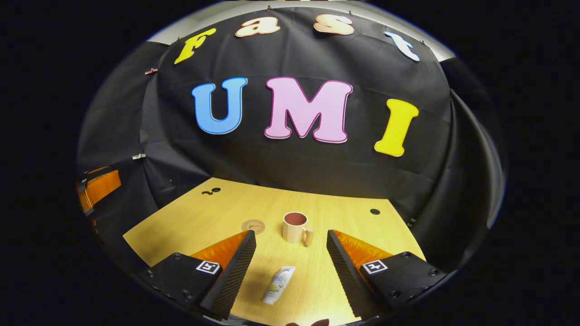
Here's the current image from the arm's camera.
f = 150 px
**What depth does the camera see pixel 239,138 at?**
It's roughly 26.4 inches from the lens.

**What depth does the camera see pixel 330,203 at?**
It's roughly 26.9 inches from the lens.

**What depth does the camera see pixel 326,86 at?**
It's roughly 19.7 inches from the lens.

**What depth does the camera see pixel 291,223 at?**
It's roughly 18.1 inches from the lens.

